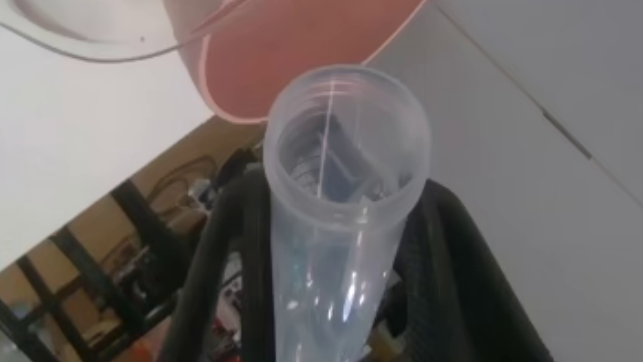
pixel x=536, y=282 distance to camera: 52 centimetres
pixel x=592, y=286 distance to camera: 48 centimetres
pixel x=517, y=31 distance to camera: 40 centimetres
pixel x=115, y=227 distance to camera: 187 centimetres
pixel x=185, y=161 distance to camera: 203 centimetres
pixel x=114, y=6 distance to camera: 26 centimetres
